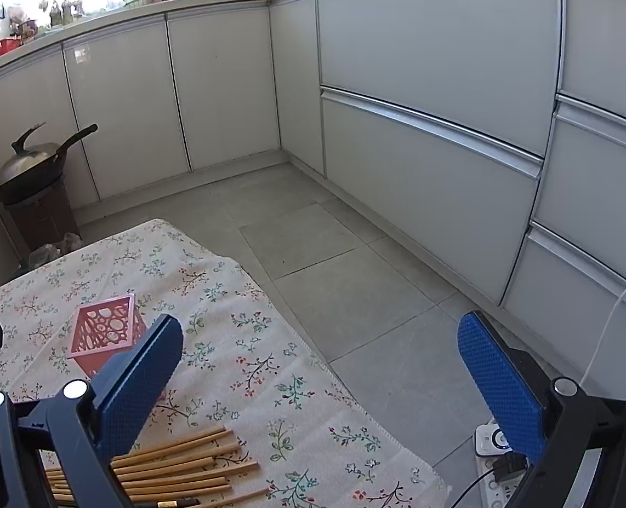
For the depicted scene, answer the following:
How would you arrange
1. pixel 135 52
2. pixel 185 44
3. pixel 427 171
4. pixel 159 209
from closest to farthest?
pixel 427 171 → pixel 135 52 → pixel 185 44 → pixel 159 209

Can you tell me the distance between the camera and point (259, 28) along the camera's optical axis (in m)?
1.089

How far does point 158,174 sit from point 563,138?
1331 mm

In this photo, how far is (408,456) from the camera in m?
0.288

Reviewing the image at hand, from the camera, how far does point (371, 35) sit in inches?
26.22

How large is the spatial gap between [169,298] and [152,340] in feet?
1.361

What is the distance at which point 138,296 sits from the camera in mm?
459

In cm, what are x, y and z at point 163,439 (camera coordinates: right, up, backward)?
(-15.7, -19.9, -29.3)

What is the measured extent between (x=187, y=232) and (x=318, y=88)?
65.1 cm

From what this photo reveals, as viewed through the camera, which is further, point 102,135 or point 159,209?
point 159,209

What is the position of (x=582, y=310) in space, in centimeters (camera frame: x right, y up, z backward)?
(45.7, -11.0, -43.6)

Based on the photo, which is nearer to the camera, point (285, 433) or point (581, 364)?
point (285, 433)

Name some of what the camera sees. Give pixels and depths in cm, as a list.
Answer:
- white power strip [491,450]: 43.0 cm
- grey floor tiles [338,256]: 95.7 cm

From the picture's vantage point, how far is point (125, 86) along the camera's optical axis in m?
0.982

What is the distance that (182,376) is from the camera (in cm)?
35.8

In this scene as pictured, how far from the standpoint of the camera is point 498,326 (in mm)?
697

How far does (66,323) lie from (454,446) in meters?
0.674

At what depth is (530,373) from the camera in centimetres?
7.4
